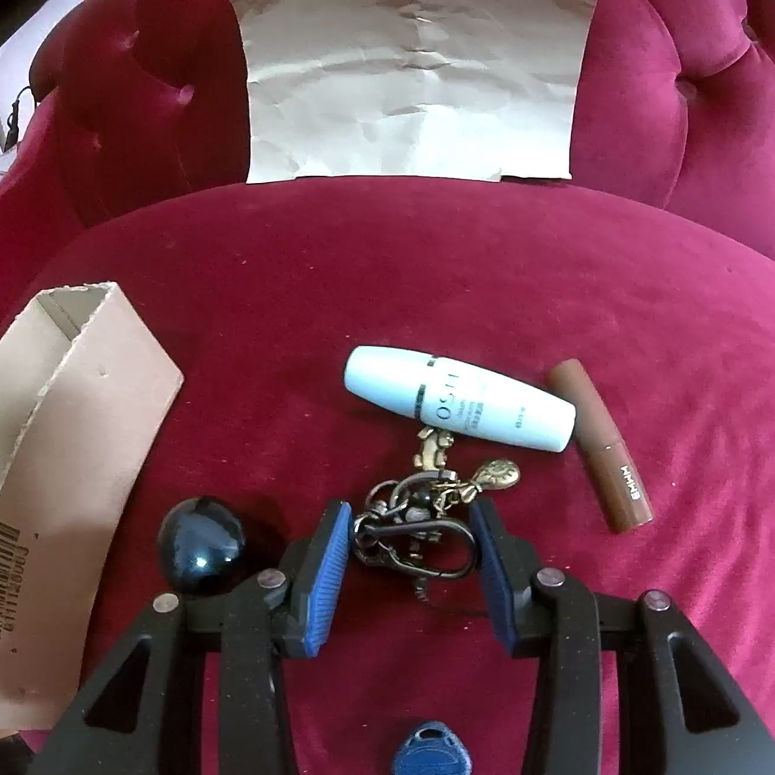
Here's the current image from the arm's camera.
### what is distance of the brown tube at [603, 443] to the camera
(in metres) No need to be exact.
0.13 metres

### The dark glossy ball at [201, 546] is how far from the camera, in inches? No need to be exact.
4 inches

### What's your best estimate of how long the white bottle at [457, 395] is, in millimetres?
89 millimetres

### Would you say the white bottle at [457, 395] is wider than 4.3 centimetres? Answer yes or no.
no

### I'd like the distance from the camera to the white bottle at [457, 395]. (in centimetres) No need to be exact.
13 centimetres

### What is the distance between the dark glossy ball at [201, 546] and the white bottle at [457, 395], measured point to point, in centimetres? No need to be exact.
10 centimetres

